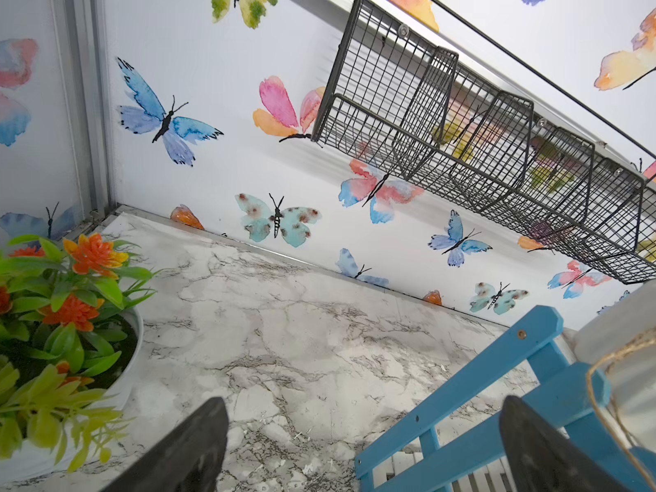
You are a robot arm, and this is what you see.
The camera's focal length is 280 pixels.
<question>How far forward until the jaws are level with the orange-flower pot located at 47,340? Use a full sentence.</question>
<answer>The gripper's remaining advance to be level with the orange-flower pot located at 47,340 is 77 millimetres.</answer>
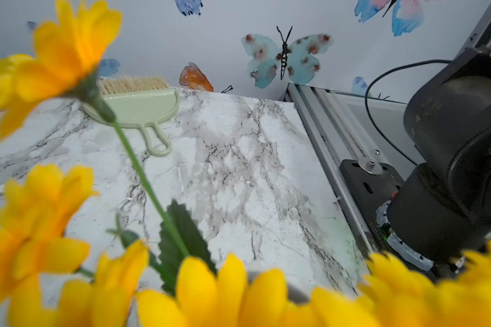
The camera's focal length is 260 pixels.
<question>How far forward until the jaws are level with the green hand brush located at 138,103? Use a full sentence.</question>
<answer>The gripper's remaining advance to be level with the green hand brush located at 138,103 is 258 millimetres.</answer>
